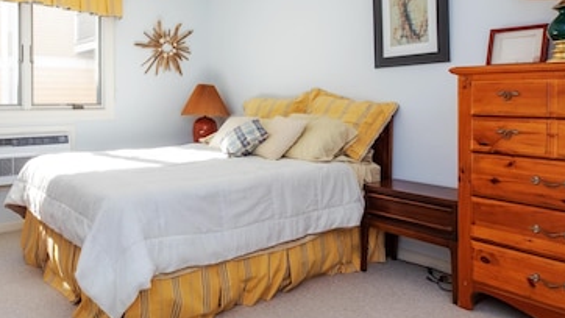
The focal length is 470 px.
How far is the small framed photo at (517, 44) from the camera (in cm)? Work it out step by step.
Edges: (487, 45), (549, 43)
Real span ≈ 34.4 cm
Apparent span = √((549 - 487)² + (45 - 43)²) = 62 px
Depth = focal length × real span / apparent span = 470 × 34.4 / 62 = 260.8 cm
